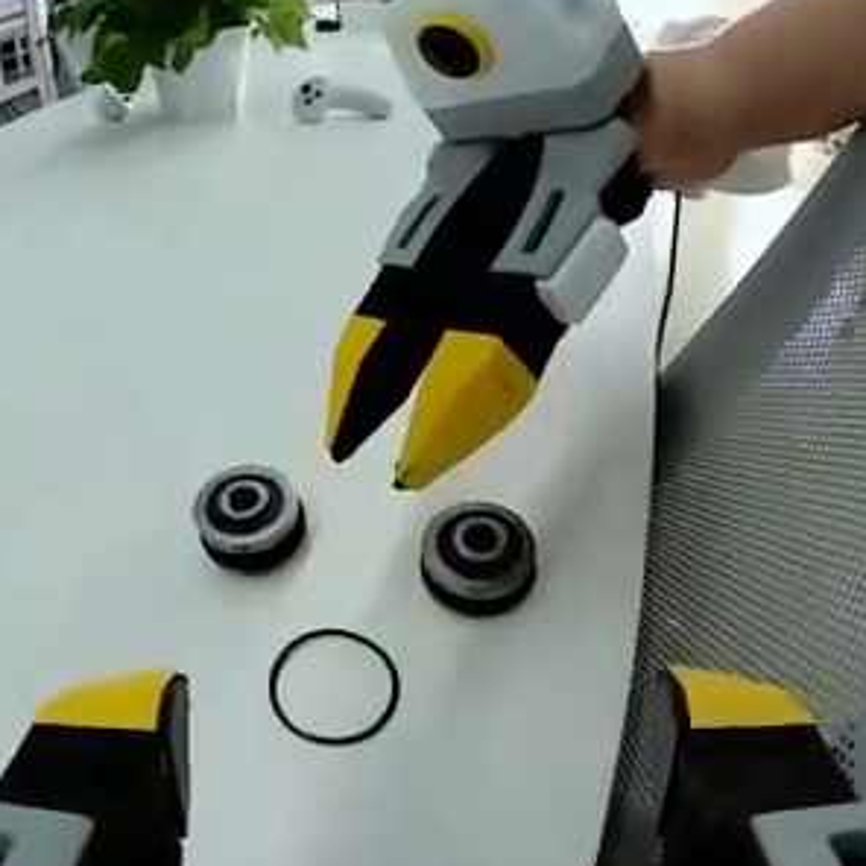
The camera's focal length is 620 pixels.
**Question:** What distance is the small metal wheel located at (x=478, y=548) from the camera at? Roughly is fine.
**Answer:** 22cm.

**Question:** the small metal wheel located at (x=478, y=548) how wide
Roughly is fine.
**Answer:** 4cm.

